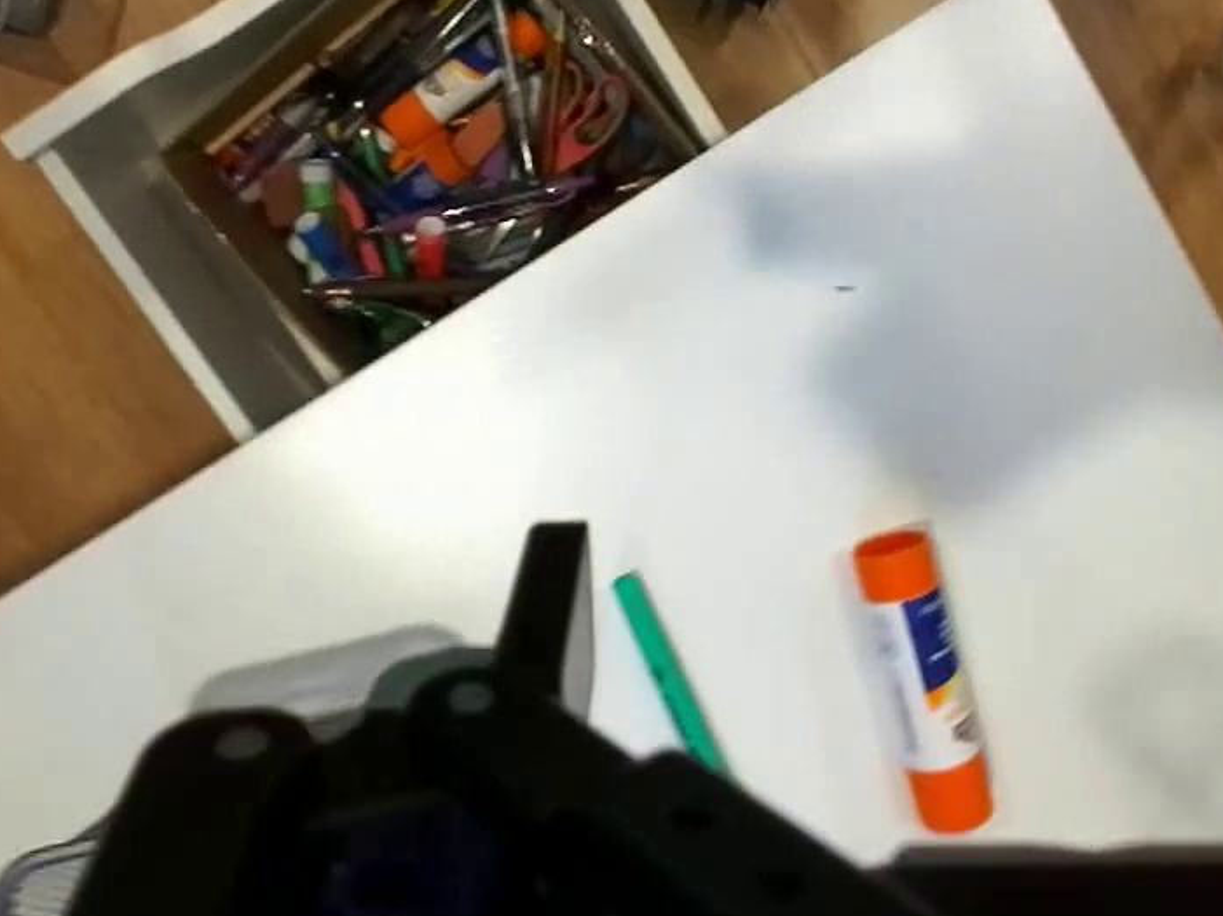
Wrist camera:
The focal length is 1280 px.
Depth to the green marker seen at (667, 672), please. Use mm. The camera is 449 mm from the green marker seen at (667, 672).
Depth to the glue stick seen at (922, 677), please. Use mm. About 430 mm.
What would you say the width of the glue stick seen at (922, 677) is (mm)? Approximately 29 mm.
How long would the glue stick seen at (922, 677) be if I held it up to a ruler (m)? Roughly 0.108 m at its longest.
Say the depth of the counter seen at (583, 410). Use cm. Somewhere near 44.5 cm.
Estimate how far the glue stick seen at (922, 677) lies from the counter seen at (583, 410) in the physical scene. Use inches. Roughly 5.8 in.
